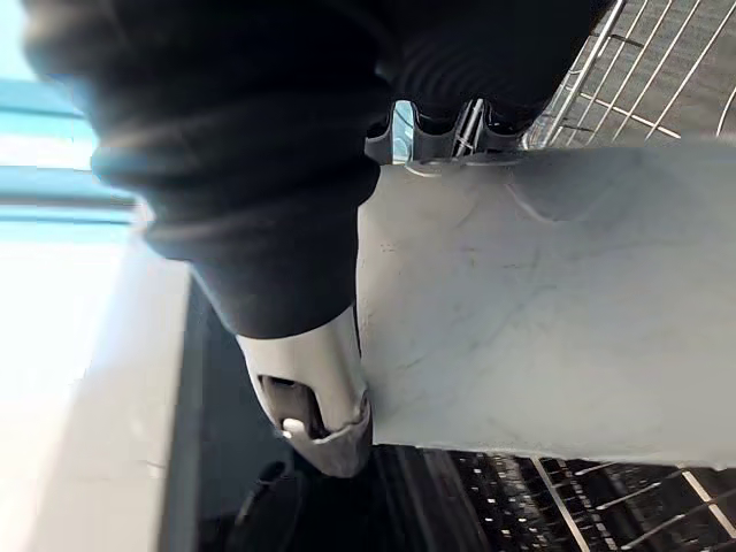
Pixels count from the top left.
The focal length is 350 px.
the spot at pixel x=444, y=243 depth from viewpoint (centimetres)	9.7
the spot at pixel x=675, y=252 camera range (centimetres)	9.1
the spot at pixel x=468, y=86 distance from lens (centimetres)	7.1
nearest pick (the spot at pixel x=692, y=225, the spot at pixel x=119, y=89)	spot at pixel x=119, y=89
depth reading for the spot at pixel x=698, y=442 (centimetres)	8.8
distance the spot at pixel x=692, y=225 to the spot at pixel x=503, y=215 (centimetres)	5.0
